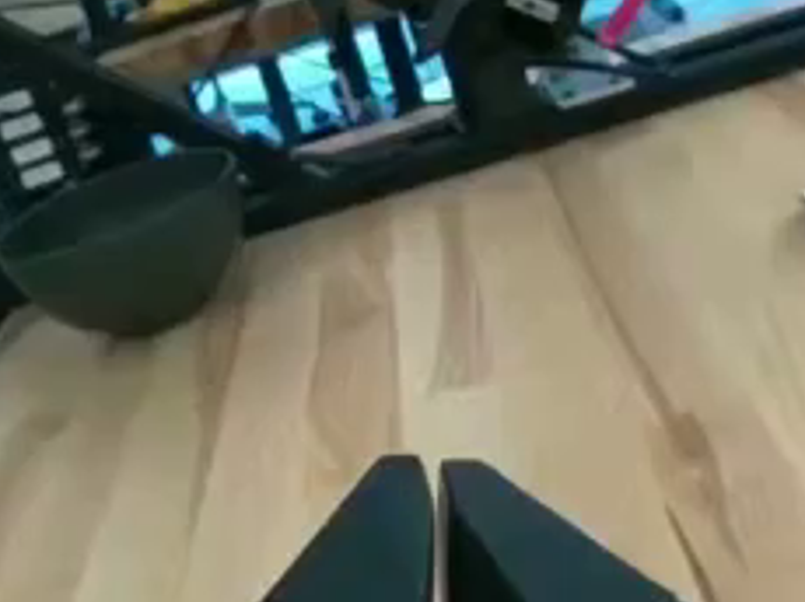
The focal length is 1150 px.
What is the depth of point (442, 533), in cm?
9.4
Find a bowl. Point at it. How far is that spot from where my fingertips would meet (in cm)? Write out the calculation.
Where the fingertips would meet: pixel (461, 509), depth ≈ 10.9 cm
Bowl: pixel (120, 250), depth ≈ 62.3 cm
Forward = object depth − fingertip depth = 62.3 − 10.9 = 51.4 cm
Right of the fingertips ≈ -13.5 cm
Down from the fingertips ≈ -5.3 cm
Distance = √(forward² + right² + down²) = √(51.4² + (-13.5)² + (-5.3)²) = 53.4 cm
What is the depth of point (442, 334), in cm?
55.6
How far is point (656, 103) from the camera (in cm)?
74.7
